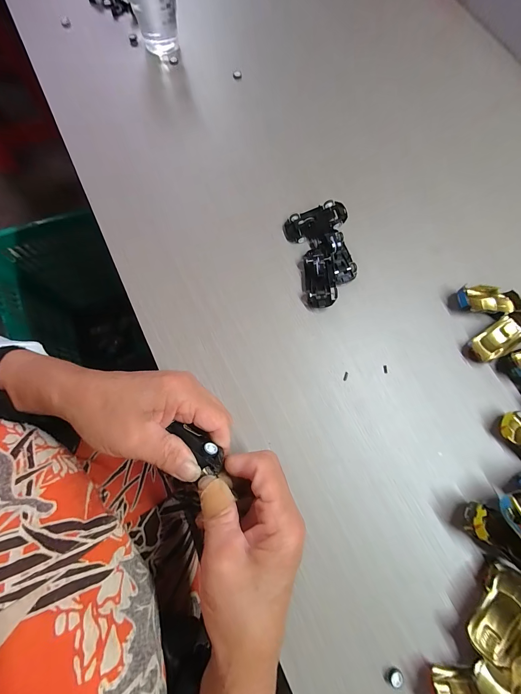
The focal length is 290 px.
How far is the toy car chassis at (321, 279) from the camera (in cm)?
29.1
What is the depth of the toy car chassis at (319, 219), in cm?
30.6
